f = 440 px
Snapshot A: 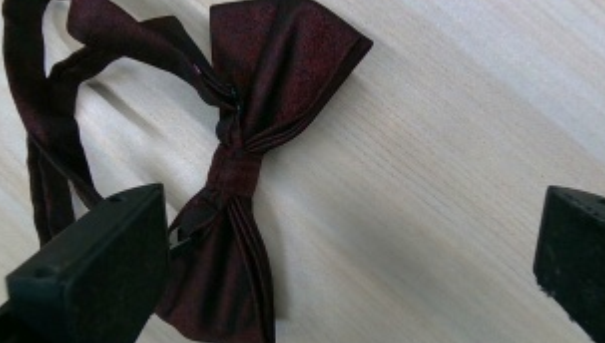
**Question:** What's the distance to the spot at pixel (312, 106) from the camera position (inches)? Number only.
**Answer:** 6.0

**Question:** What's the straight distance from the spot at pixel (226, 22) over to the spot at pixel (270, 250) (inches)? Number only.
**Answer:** 3.3

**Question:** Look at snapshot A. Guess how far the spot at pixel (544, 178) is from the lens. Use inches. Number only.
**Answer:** 5.9

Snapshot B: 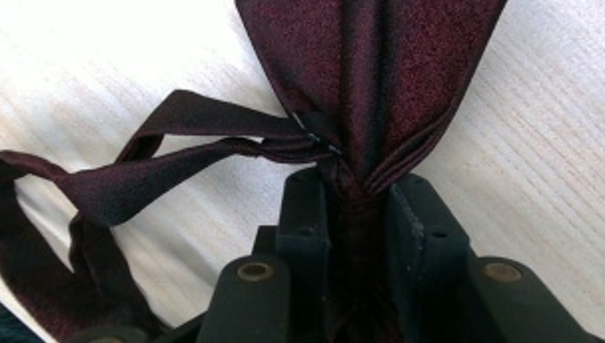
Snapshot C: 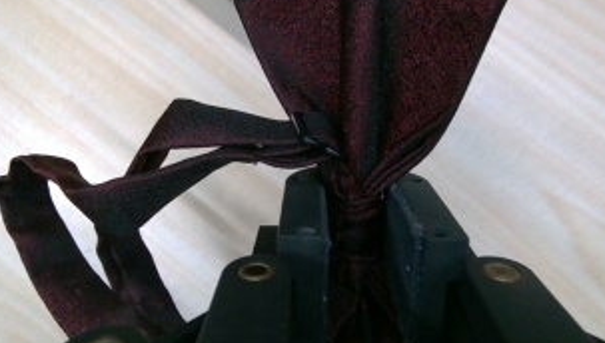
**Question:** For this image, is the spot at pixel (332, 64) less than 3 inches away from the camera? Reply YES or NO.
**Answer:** NO

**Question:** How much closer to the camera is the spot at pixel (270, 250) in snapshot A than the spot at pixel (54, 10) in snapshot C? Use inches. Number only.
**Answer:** 1.7

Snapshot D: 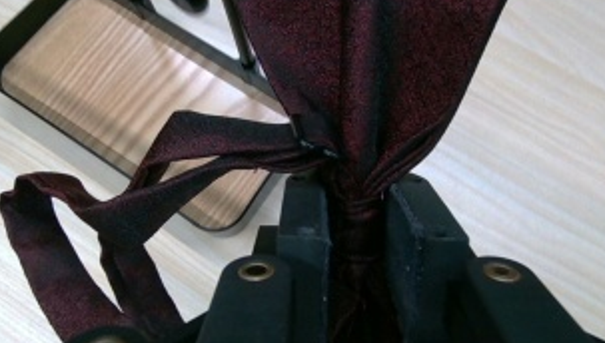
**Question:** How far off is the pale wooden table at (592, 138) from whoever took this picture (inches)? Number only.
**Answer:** 11.5

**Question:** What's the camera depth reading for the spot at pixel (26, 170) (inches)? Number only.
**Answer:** 11.3

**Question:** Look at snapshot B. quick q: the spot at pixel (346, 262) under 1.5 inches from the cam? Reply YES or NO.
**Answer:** NO

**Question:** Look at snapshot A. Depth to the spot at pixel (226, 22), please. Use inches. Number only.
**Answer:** 6.0

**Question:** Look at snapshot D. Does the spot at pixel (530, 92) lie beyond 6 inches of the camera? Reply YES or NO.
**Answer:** YES

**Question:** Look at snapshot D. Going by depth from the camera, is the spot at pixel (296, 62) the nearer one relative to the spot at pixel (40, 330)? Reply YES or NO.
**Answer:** YES

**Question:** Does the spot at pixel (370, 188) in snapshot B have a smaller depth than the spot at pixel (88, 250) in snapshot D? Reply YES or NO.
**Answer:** YES

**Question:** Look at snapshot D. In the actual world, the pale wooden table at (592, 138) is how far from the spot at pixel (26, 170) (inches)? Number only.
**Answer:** 14.9

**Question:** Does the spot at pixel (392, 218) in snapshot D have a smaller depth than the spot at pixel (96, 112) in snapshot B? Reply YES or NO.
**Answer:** YES

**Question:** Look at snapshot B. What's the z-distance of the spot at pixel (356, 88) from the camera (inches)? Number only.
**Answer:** 3.4

